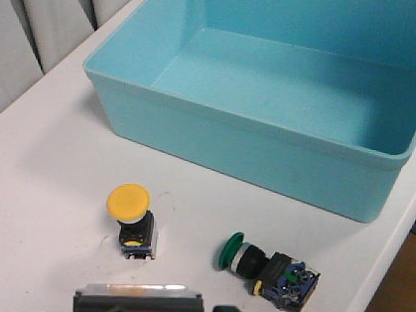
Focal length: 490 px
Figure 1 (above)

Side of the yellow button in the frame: left.
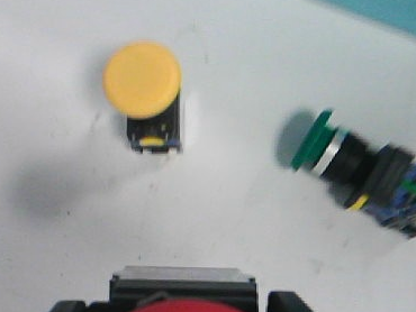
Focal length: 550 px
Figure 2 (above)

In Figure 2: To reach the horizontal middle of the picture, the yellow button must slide right.
